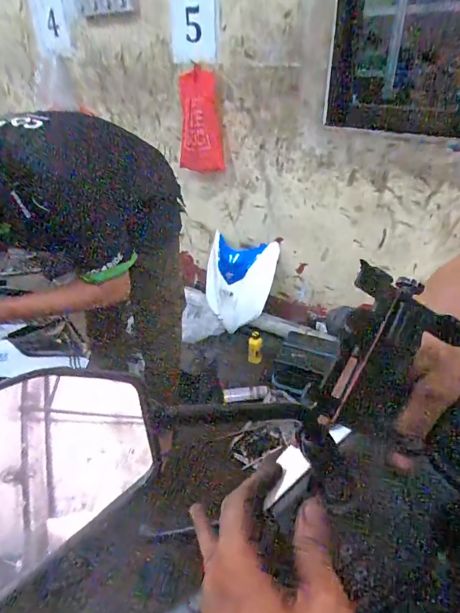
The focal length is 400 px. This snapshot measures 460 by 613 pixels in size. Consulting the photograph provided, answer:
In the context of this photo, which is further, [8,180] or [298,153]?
[298,153]

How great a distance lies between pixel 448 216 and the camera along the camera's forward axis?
1278mm

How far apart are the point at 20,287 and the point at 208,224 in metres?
1.06

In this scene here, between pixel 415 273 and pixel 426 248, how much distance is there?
0.392ft

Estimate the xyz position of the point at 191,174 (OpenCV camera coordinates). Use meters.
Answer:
(-0.175, -0.599, 1.790)

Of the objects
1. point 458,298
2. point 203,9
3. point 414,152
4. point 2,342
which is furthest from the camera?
point 203,9

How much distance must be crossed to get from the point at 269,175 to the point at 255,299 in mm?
582

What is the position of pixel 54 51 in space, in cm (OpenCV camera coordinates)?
(-80.6, -117.4, 182.2)

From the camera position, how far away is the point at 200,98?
151.7 cm

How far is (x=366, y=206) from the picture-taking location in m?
1.44

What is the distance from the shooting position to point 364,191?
1408mm

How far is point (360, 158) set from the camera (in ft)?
4.53

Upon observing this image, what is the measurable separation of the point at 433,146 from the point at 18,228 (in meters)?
1.18

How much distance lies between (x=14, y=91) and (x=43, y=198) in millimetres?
1626

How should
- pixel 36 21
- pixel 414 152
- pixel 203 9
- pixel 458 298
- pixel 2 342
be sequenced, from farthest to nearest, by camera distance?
pixel 36 21, pixel 203 9, pixel 414 152, pixel 2 342, pixel 458 298

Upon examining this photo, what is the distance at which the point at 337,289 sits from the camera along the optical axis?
5.600ft

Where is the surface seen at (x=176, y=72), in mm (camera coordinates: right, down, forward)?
(-221, -976, 1647)

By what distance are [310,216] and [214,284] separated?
23.48 inches

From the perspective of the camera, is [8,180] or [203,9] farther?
[203,9]

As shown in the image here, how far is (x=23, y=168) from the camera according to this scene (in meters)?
0.88

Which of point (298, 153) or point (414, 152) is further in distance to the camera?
point (298, 153)

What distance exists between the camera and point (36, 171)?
88.8cm

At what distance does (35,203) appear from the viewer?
36.44 inches
